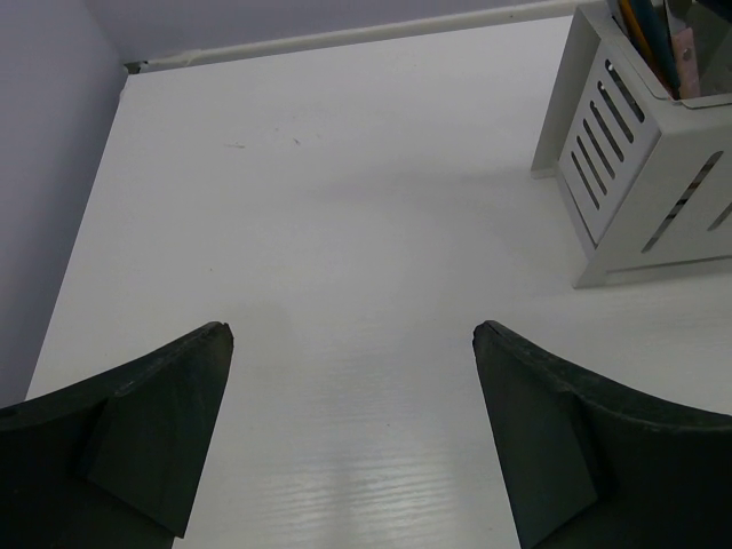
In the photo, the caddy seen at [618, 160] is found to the right of the gripper.
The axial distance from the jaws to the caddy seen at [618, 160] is 4 inches.
